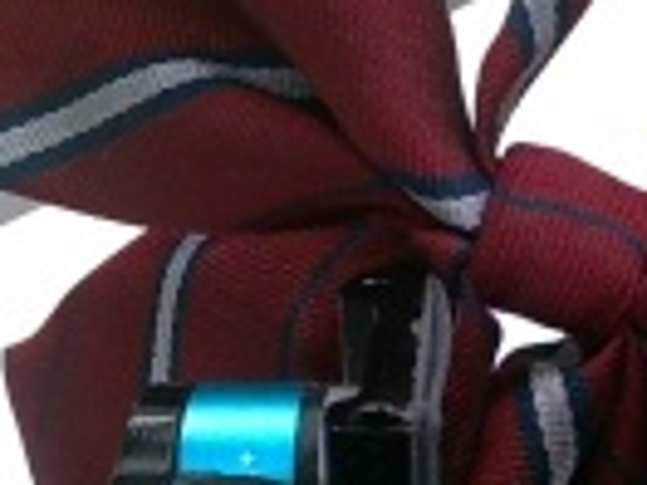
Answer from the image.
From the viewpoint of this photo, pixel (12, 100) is 9.4 centimetres away.
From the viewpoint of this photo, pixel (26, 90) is 9.4 centimetres away.
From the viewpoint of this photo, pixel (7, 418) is 25.9 centimetres away.
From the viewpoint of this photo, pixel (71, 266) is 29.4 centimetres away.
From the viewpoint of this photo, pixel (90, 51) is 9.2 centimetres away.
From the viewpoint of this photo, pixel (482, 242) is 8.7 centimetres away.
